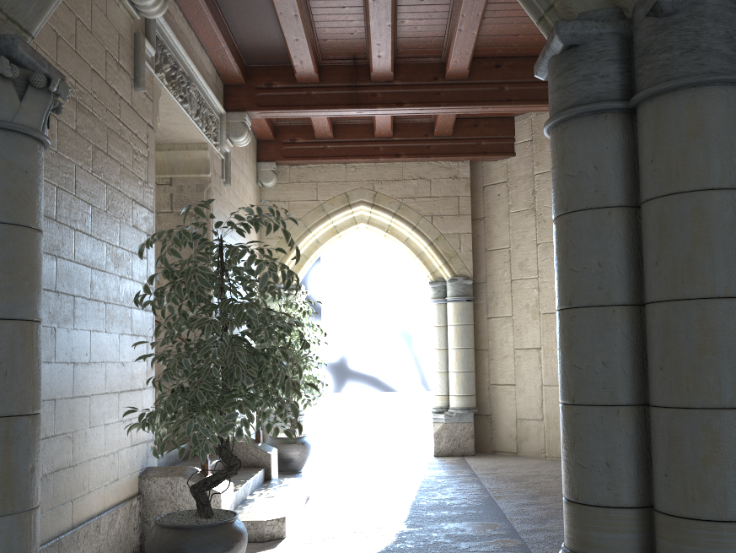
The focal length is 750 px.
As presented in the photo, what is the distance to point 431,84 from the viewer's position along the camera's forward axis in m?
5.99

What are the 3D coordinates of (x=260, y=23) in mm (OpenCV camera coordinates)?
(-753, -1765, 5329)

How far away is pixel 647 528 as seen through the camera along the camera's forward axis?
1.67m

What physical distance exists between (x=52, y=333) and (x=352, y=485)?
10.8 ft

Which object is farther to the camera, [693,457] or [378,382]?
[378,382]

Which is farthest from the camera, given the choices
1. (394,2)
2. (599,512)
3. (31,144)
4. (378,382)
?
(378,382)

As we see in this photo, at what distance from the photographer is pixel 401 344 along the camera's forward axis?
363 inches

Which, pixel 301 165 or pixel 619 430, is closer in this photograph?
pixel 619 430

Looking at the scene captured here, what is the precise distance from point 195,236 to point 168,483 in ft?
4.53

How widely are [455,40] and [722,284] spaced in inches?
160

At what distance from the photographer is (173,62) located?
4527 mm

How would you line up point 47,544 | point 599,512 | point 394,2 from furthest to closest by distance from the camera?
point 394,2 → point 47,544 → point 599,512

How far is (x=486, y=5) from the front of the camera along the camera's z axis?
4787 millimetres

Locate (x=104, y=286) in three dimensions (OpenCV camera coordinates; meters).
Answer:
(-1.18, 0.05, 3.39)

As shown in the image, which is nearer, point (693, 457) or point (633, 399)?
point (693, 457)

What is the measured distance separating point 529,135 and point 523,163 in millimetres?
271

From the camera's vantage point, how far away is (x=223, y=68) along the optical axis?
5.71 m

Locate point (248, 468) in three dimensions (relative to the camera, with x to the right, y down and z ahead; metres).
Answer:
(-0.85, 1.35, 5.25)

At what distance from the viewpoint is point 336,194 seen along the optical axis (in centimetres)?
757

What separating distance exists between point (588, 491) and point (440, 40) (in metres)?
4.57

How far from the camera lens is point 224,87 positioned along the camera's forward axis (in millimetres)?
6034

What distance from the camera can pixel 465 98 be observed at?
5976 millimetres

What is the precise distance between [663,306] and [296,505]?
3.29 m
